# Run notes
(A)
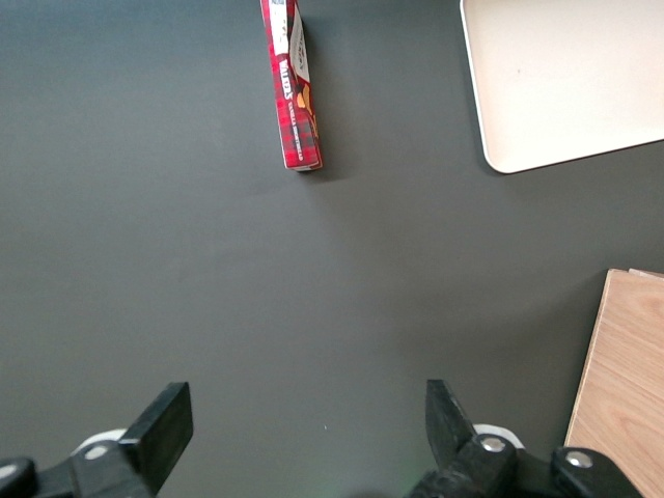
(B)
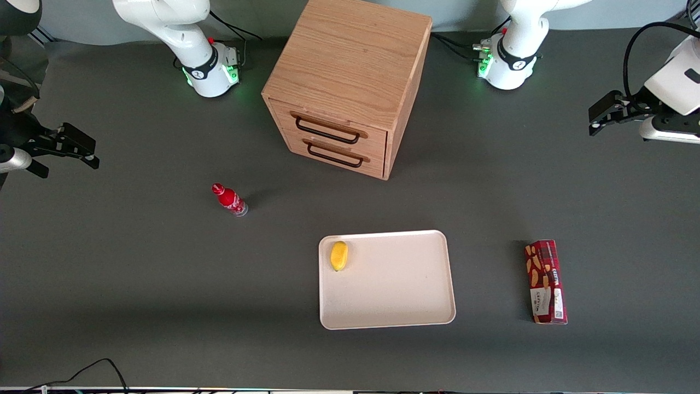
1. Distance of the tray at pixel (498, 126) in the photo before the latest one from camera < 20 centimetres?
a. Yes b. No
b.
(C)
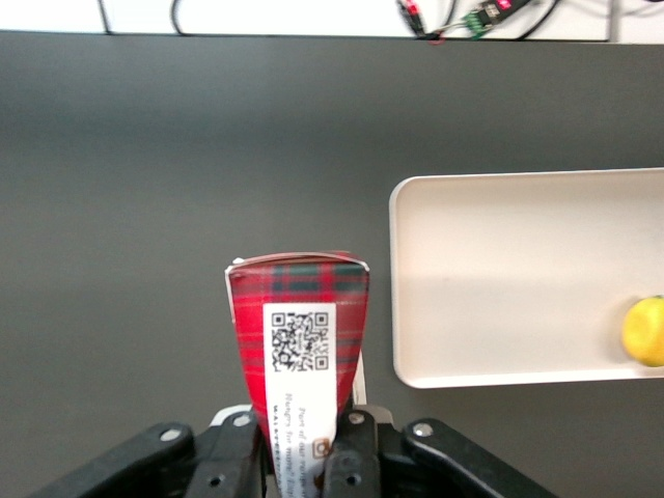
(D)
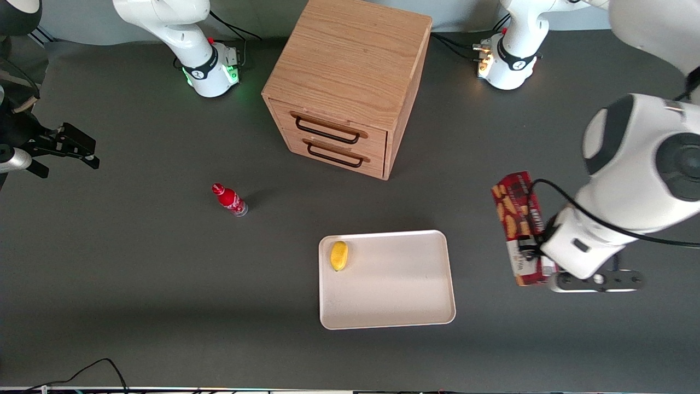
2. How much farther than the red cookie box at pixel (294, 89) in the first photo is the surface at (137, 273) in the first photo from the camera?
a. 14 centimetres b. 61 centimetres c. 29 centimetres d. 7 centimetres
a.
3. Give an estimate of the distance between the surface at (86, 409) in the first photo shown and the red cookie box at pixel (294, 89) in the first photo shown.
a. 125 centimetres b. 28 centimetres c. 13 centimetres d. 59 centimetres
d.
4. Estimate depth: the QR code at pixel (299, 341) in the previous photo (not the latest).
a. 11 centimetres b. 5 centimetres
a.
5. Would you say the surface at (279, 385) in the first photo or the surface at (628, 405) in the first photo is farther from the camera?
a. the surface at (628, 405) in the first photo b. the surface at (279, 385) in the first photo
b.
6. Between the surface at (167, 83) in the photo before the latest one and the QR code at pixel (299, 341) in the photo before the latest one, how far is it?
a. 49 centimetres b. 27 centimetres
a.
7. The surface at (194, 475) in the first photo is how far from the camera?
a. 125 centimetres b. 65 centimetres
b.
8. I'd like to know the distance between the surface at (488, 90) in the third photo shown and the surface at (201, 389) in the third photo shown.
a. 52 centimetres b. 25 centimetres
a.
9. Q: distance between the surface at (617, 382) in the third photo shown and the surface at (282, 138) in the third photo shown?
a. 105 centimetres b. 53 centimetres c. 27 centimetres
b.
